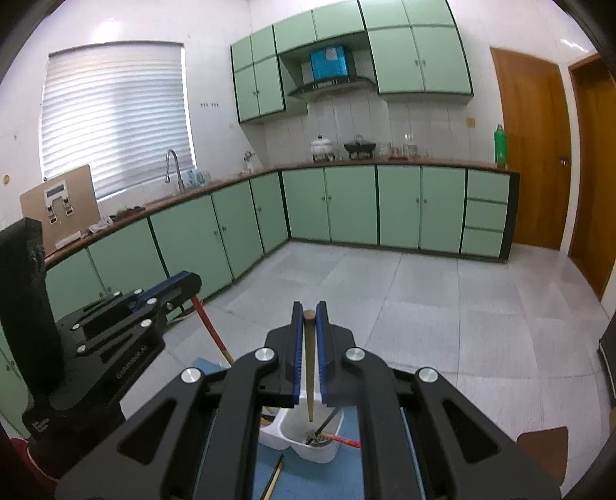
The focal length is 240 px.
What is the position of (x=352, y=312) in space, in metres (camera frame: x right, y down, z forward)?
(0.258, 0.357, 1.350)

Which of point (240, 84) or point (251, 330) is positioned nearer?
point (251, 330)

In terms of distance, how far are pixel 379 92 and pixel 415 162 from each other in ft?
2.133

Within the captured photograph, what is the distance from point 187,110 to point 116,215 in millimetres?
1262

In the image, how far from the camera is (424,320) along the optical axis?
1.181m

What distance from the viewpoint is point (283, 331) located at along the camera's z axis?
0.099 meters

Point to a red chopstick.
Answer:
(342, 440)

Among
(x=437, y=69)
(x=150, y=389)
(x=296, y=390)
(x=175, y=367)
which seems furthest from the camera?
(x=437, y=69)

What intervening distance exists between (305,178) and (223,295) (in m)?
1.246

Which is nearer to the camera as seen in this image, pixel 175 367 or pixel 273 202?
pixel 175 367

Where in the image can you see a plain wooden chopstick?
(310, 369)

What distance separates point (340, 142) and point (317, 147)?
13.85 inches

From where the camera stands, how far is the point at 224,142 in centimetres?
215.3

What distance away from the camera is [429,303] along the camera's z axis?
1.303 m

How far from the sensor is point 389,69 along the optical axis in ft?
4.471

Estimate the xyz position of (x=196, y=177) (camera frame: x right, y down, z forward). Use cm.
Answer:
(-102.1, -67.7, 189.5)

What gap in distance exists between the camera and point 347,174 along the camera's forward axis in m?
1.887

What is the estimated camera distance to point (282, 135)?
256.3 cm

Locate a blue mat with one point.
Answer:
[346, 477]

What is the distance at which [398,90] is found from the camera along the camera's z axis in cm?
142.7
